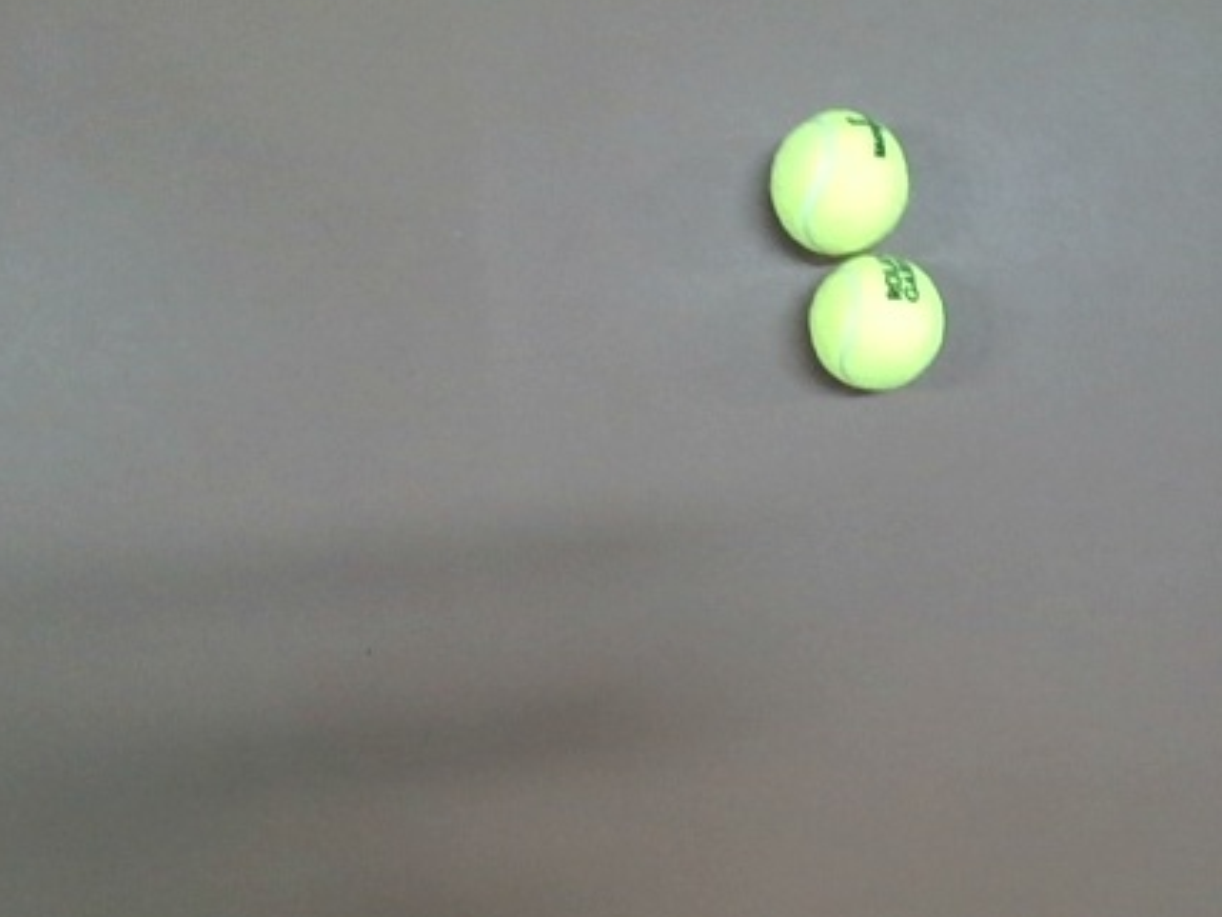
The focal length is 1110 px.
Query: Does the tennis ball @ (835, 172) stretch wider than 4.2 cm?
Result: yes
